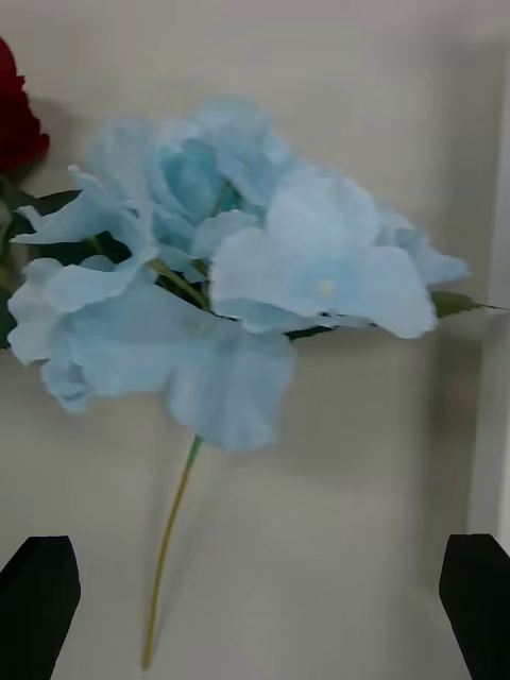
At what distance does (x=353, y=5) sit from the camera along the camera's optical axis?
21.1 centimetres

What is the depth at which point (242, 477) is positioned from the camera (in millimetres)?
226

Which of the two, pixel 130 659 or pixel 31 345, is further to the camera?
pixel 130 659

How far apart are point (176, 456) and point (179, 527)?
40 mm

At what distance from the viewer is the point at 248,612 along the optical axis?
22.8 centimetres

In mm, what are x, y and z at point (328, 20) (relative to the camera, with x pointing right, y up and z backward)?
(41, 165, -213)

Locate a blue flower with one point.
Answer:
(235, 277)

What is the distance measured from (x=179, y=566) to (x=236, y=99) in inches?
10.06

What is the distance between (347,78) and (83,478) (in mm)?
259

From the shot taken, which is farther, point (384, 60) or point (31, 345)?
point (384, 60)

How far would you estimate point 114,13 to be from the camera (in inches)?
8.84

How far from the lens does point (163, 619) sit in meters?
0.234

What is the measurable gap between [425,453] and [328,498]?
5.6cm

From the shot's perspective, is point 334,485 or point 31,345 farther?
point 334,485

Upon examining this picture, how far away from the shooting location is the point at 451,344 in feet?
0.697

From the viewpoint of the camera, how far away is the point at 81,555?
238 millimetres

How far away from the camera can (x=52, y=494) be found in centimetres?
23.8

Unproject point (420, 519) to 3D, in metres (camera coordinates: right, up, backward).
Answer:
(0.089, -0.093, -0.217)
